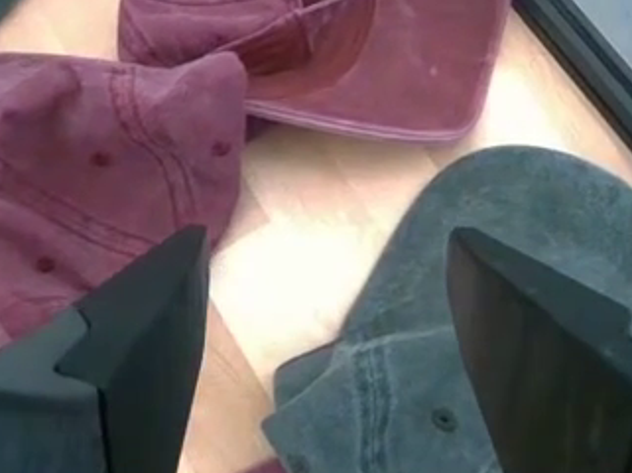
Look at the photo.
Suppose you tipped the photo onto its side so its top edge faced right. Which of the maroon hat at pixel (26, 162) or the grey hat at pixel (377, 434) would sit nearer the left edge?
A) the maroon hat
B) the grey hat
B

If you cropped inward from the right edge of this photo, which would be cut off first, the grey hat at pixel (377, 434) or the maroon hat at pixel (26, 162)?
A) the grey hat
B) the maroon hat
A

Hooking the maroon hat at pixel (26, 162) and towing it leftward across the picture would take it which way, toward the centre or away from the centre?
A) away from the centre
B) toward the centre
A

